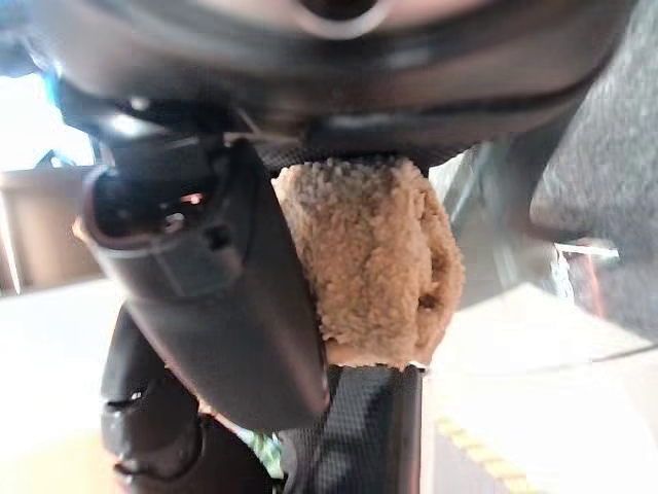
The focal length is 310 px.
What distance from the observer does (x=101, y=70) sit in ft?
0.159

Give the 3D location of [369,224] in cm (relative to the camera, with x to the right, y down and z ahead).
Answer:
(1.0, -0.8, 7.6)

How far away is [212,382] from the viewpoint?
0.072 meters

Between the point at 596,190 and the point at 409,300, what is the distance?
261mm

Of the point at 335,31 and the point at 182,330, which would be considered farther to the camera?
the point at 182,330

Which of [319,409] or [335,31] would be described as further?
[319,409]

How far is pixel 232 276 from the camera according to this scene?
0.197 ft

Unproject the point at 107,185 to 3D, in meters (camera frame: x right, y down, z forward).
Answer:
(-0.043, -0.014, 0.061)

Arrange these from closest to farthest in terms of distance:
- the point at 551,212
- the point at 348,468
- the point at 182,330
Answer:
1. the point at 182,330
2. the point at 348,468
3. the point at 551,212

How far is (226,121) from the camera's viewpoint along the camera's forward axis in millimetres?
56

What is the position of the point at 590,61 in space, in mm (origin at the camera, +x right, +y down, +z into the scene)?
(44, -32, 51)

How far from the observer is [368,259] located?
3.03 inches

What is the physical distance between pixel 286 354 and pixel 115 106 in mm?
58

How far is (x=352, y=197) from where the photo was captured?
7.6cm

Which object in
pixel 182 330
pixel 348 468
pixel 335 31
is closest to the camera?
pixel 335 31

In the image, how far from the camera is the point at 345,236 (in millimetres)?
77

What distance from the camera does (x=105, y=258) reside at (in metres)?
0.061

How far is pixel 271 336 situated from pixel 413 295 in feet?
0.116

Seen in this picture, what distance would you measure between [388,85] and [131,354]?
0.508 ft

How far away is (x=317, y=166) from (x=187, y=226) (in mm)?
36

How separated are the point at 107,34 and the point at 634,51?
0.988 ft

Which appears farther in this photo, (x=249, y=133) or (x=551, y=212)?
(x=551, y=212)

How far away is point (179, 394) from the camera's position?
0.490ft
